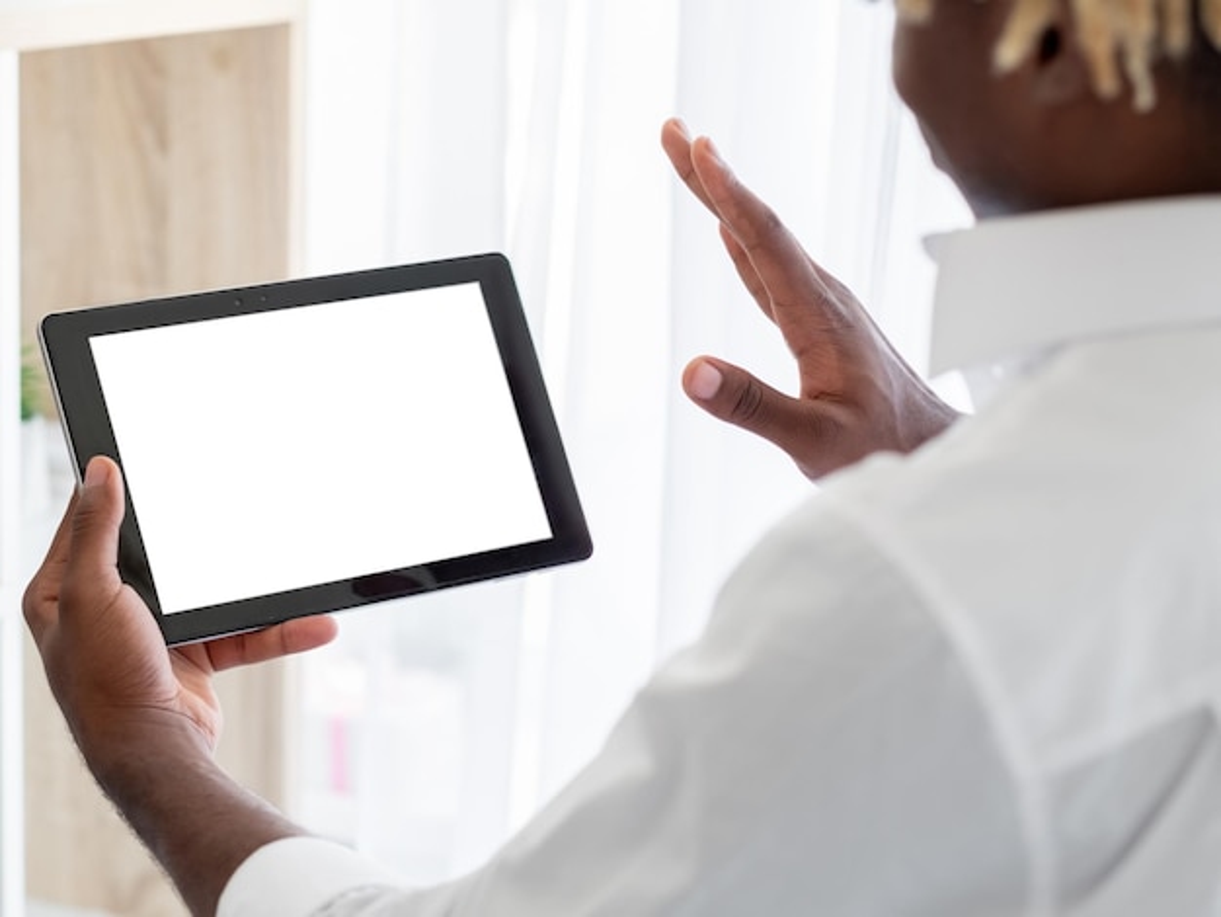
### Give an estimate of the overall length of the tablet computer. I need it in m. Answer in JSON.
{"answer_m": 0.25}

